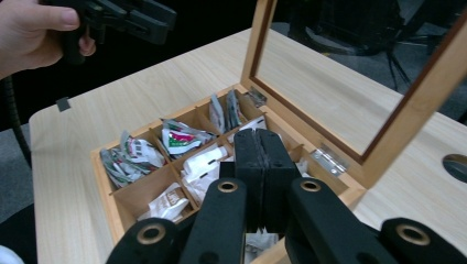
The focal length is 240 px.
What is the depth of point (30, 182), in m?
1.167
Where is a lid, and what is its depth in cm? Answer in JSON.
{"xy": [359, 120], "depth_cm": 23.8}
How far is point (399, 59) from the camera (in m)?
0.196
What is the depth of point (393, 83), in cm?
20.4
